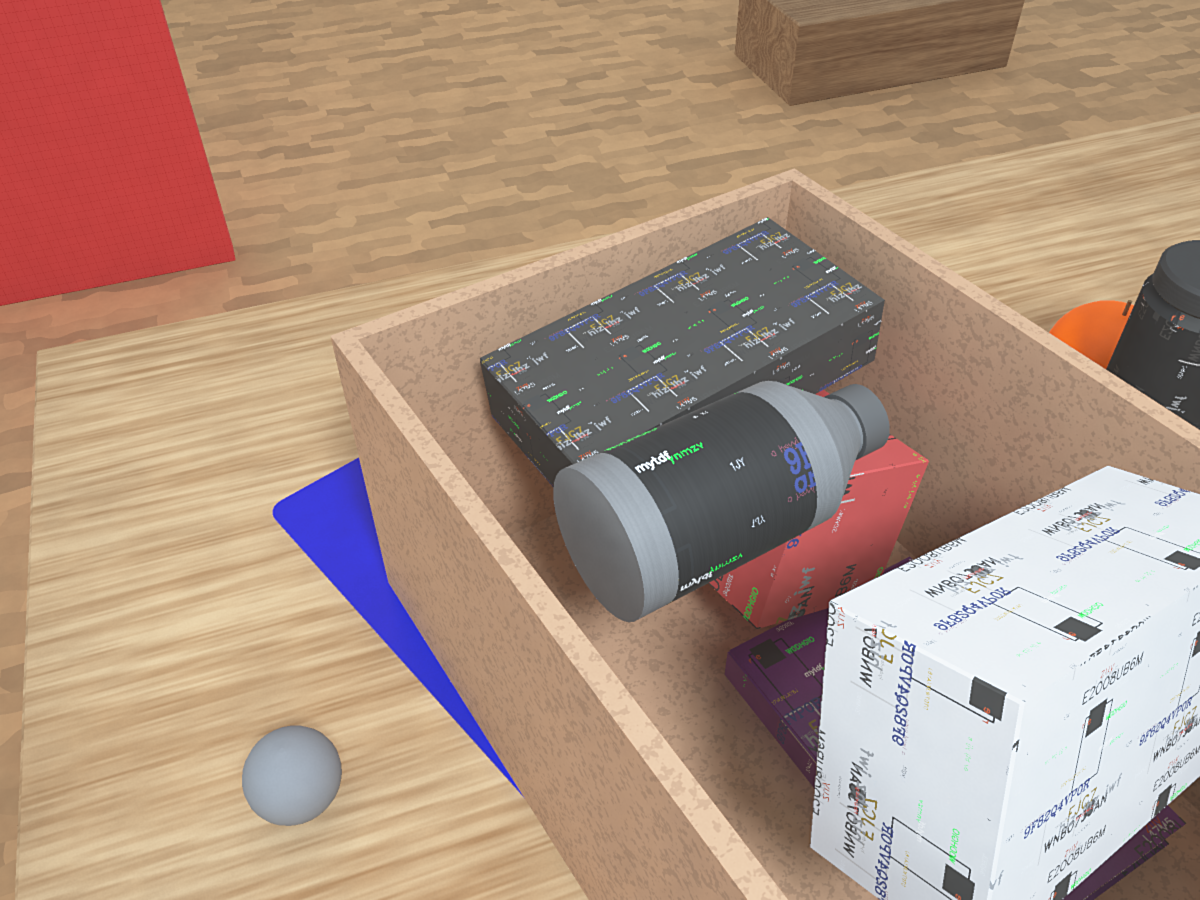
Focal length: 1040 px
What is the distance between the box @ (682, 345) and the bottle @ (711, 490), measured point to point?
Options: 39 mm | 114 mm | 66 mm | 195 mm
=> 114 mm
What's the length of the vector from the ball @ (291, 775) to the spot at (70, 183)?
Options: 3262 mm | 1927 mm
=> 1927 mm
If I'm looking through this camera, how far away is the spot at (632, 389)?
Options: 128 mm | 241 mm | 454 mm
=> 454 mm
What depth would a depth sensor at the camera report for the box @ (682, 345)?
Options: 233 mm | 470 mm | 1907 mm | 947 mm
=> 470 mm
